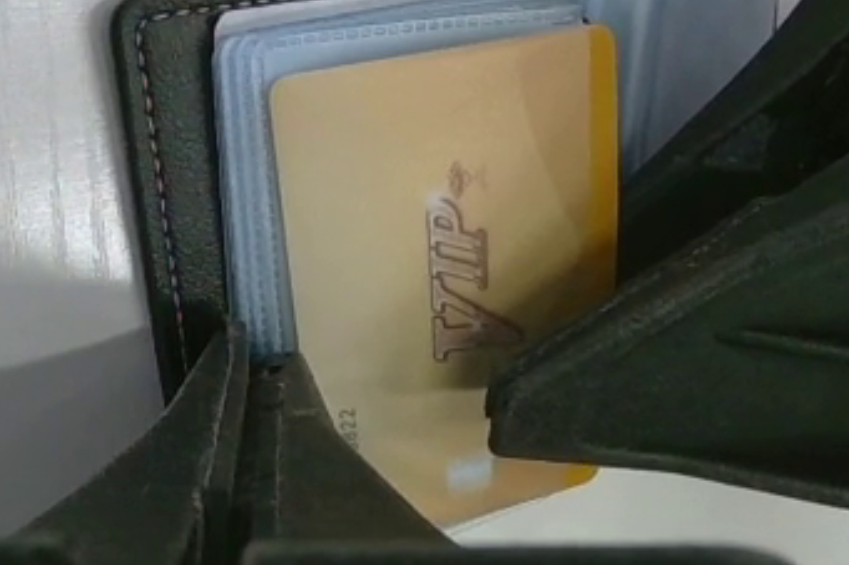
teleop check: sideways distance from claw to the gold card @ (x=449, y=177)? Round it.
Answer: Right by 0.03 m.
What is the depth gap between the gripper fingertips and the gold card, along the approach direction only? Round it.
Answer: 0.02 m.
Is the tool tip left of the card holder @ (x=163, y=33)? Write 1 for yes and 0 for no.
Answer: 0
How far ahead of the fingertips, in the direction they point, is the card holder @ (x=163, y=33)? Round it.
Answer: 0.03 m.
